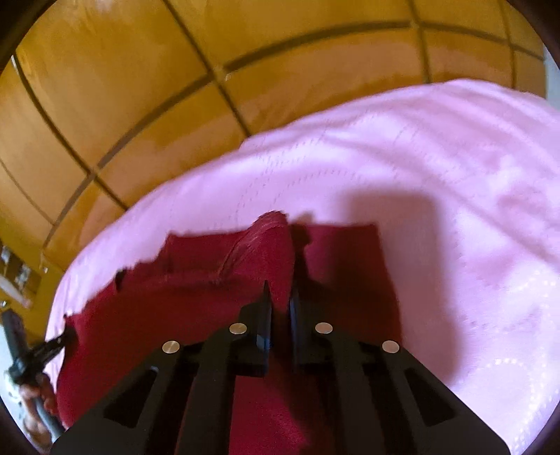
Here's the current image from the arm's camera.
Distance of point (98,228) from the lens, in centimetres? Roughly 53.8cm.
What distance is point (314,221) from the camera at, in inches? Roughly 7.1in.
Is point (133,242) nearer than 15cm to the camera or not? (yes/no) No.
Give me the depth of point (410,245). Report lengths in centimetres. Roughly 13.3cm.
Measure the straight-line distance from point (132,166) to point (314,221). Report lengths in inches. Roughly 18.2in.
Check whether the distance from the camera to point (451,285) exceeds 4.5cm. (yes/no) Yes.
